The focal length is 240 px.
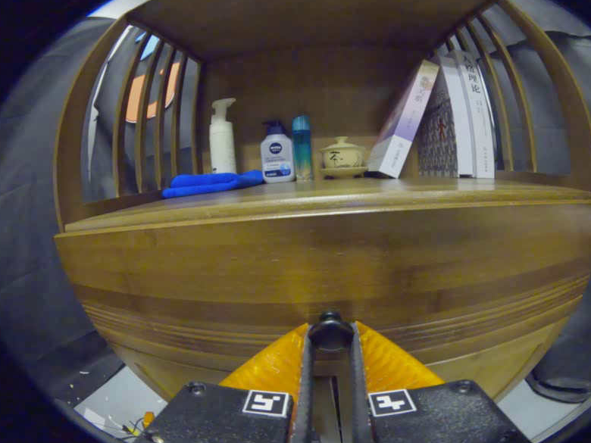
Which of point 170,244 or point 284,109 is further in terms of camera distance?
point 284,109

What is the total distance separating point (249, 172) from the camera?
460 millimetres

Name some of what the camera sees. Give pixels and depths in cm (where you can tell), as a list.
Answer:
- countertop (328,194)
- dark round drawer knob (330,330): 13.1 cm
- lidded cup (342,155): 39.1 cm
- blue cloth (211,183): 35.9 cm

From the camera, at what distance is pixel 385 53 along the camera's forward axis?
1.294 ft

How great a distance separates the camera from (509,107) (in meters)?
0.20

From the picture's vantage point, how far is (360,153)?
0.40m

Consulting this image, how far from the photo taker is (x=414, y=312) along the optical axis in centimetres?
14.7

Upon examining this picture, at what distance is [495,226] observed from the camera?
122mm

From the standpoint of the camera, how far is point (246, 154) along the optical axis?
0.49m

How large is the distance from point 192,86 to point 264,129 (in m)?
0.23

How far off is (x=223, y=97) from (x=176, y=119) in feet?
0.43

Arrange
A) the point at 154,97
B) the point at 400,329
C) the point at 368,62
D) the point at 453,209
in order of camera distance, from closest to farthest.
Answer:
the point at 453,209 → the point at 400,329 → the point at 154,97 → the point at 368,62

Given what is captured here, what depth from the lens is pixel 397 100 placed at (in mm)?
350

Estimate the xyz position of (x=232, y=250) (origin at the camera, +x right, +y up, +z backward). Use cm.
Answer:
(-4.2, -2.1, -15.4)

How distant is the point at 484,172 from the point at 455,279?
0.25 m

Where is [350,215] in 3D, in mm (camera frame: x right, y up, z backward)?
(32, 4, -139)

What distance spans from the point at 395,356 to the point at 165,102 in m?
0.51

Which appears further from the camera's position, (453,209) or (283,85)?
(283,85)
